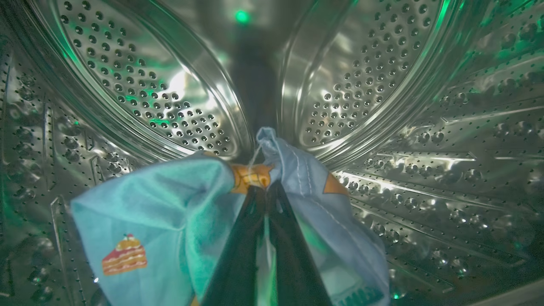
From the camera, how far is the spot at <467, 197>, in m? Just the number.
0.172

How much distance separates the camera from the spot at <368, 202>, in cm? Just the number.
25.6

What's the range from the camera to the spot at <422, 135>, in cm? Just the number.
23.6

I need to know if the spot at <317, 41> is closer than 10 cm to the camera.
no

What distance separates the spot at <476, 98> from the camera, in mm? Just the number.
192

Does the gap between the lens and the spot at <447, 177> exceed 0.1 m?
yes

